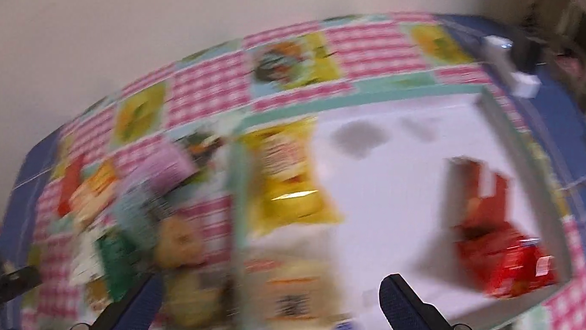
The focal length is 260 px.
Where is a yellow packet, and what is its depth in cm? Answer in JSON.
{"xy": [286, 194], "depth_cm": 18.7}
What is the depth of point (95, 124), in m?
0.40
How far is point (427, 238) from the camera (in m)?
0.18
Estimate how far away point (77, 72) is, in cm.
37.9
